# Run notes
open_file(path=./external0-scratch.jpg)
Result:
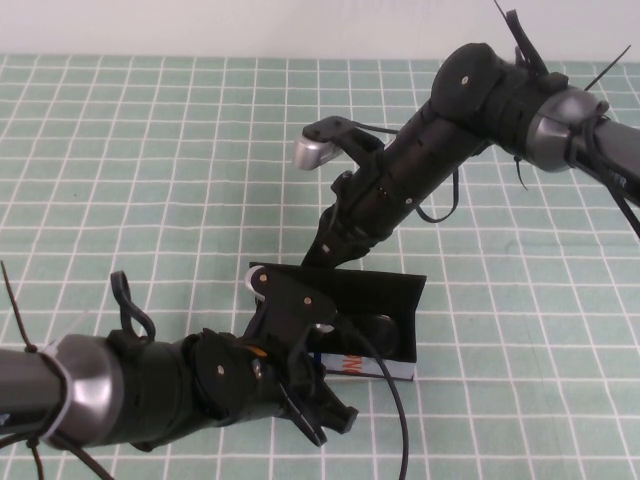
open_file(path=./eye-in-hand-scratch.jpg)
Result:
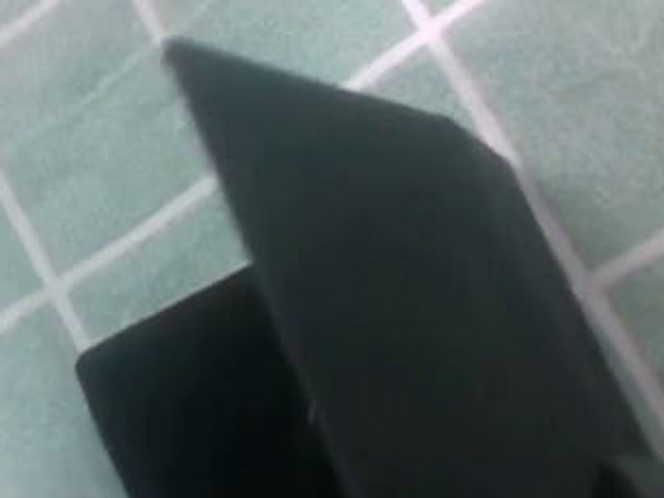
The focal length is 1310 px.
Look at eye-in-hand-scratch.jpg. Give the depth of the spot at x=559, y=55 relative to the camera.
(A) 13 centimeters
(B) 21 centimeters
(B) 21 centimeters
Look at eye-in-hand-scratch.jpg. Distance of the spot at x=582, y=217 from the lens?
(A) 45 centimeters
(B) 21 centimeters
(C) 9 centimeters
(B) 21 centimeters
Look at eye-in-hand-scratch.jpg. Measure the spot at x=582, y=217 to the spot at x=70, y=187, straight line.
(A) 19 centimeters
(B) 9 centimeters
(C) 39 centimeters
(B) 9 centimeters
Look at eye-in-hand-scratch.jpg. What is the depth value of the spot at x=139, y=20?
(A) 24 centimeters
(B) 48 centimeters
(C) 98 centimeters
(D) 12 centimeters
(A) 24 centimeters
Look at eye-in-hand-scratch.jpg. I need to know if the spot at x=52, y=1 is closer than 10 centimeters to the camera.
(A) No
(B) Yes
(A) No
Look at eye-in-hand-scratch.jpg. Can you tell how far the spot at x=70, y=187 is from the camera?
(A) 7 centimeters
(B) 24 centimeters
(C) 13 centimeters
(B) 24 centimeters
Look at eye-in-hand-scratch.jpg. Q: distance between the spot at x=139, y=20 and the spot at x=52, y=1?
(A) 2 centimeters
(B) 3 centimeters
(A) 2 centimeters
